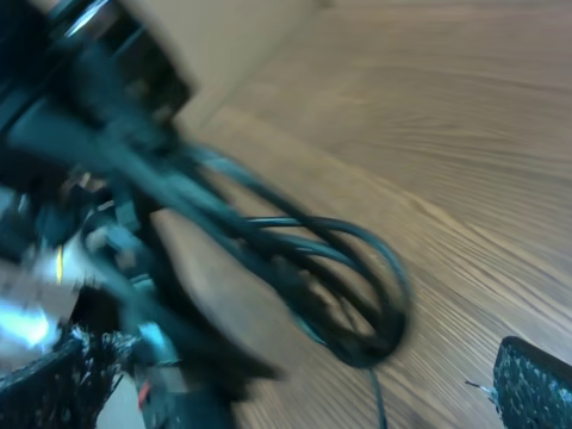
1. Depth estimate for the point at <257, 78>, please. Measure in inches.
39.4 in
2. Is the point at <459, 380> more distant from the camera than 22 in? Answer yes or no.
no
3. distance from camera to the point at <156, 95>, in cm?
18.8 cm
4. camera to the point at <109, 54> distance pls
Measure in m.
0.162 m
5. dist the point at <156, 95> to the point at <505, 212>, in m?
0.365 m
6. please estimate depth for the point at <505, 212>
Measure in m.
0.396 m
